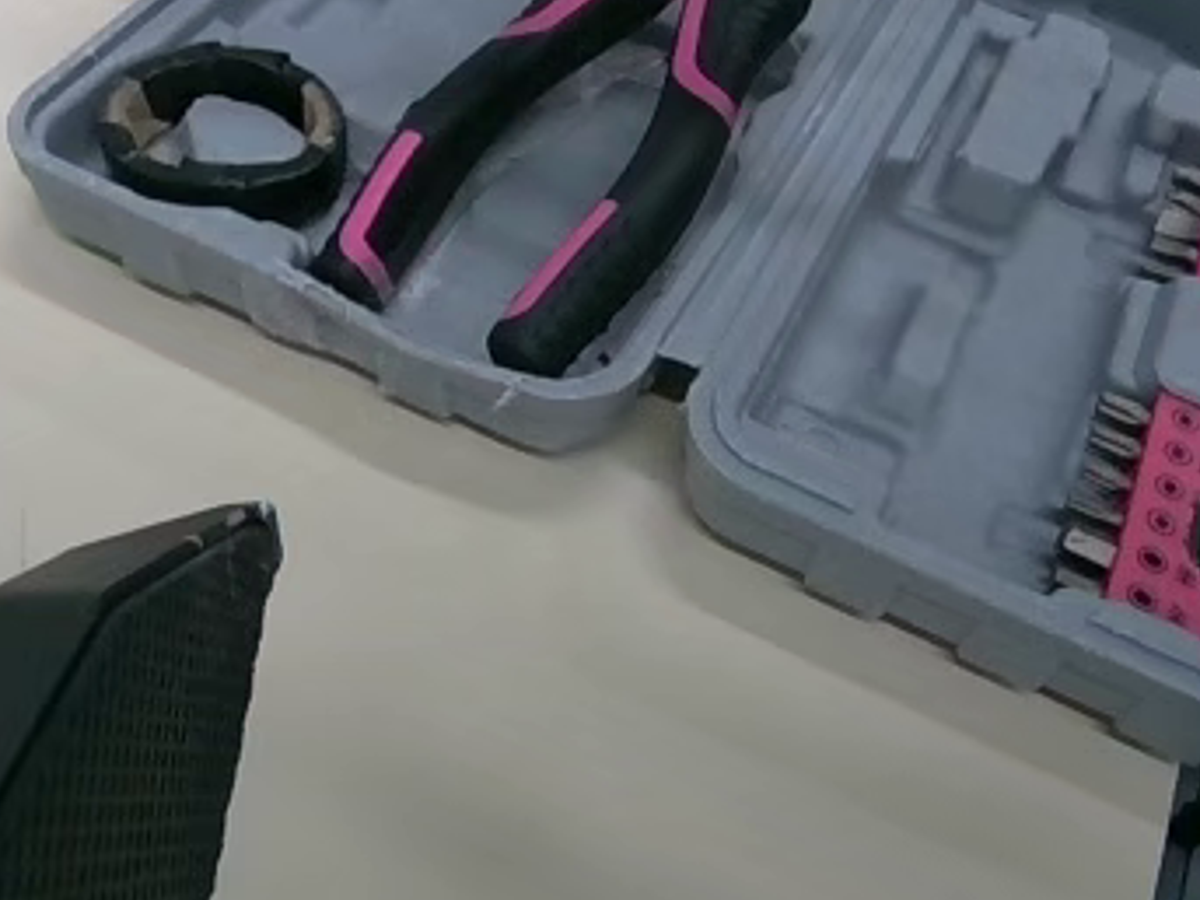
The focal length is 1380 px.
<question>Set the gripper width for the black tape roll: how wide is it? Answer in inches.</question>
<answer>Approximately 1.8 inches</answer>
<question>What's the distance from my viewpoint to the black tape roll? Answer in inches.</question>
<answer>Approximately 9.5 inches</answer>
